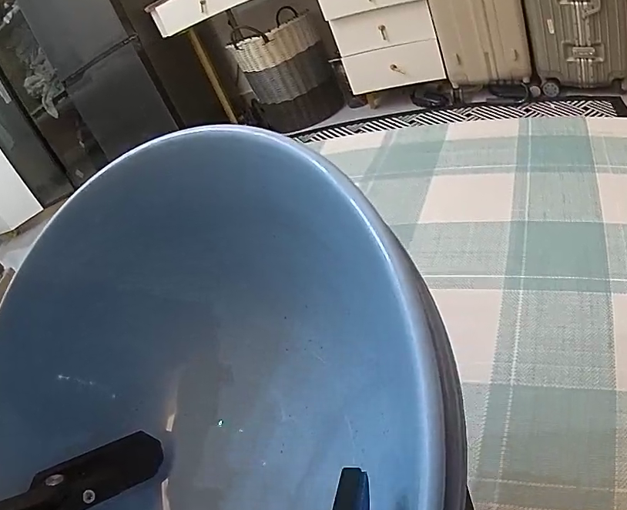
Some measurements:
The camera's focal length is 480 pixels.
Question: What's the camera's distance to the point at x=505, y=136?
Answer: ~47.6 cm.

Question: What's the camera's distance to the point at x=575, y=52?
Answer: ~140.2 cm.

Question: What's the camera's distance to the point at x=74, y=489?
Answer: ~15.0 cm.

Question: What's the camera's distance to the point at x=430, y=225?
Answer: ~40.2 cm.

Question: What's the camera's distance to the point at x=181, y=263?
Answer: ~18.8 cm.

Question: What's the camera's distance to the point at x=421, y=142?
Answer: ~52.0 cm.

